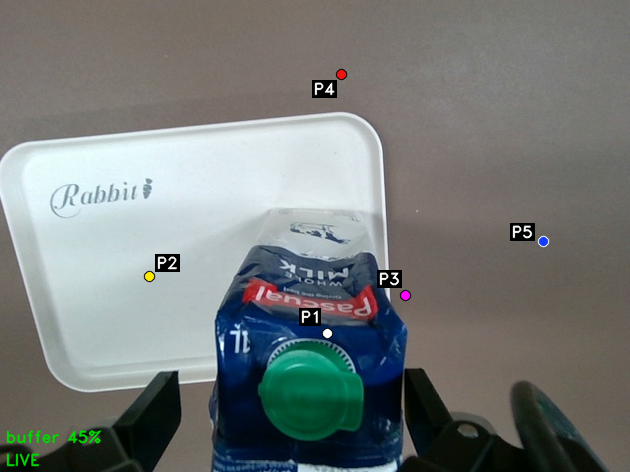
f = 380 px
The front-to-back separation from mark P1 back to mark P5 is 19.8 cm.
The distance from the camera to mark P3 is 34.3 cm.
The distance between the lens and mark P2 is 33.0 cm.
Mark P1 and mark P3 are 22.0 cm apart.
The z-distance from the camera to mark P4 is 30.1 cm.
